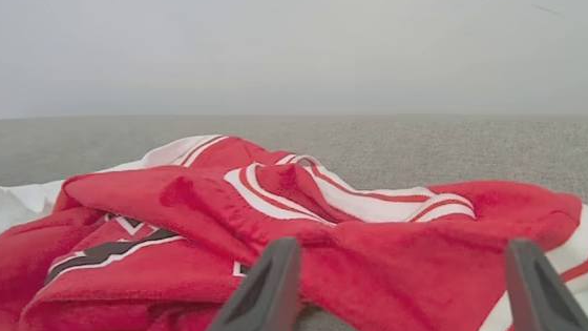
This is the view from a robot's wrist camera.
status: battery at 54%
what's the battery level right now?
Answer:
the battery is at 54%.
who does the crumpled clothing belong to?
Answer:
i can't tell who owns it from a photo.
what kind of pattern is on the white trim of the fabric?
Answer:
the white trim has thin red stripes running along it.
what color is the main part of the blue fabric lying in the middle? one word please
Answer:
red
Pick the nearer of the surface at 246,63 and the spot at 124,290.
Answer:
the spot at 124,290
